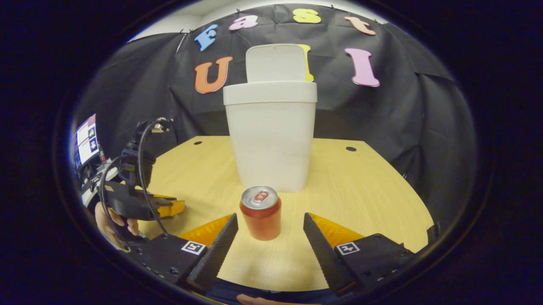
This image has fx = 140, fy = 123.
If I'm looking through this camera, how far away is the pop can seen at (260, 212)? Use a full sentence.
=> The image puts the pop can seen at (260, 212) at a depth of 7.0in.
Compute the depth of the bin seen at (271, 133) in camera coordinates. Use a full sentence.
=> The range from the camera to the bin seen at (271, 133) is 10.9in.
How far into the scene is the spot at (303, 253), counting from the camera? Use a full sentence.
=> Measured from the camera, the spot at (303, 253) is 7.3in away.
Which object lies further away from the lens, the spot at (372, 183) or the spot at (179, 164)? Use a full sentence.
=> Measured from the camera, the farther of the spot at (372, 183) and the spot at (179, 164) is the spot at (179, 164).
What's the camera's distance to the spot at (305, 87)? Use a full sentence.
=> Relative to the camera, the spot at (305, 87) sits at a depth of 8.6in.
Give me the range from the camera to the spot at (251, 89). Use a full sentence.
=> The camera is separated from the spot at (251, 89) by 9.0in.
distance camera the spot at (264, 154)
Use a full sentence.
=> The spot at (264, 154) is at a depth of 12.2in.
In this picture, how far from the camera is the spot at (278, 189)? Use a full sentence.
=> Relative to the camera, the spot at (278, 189) sits at a depth of 14.4in.
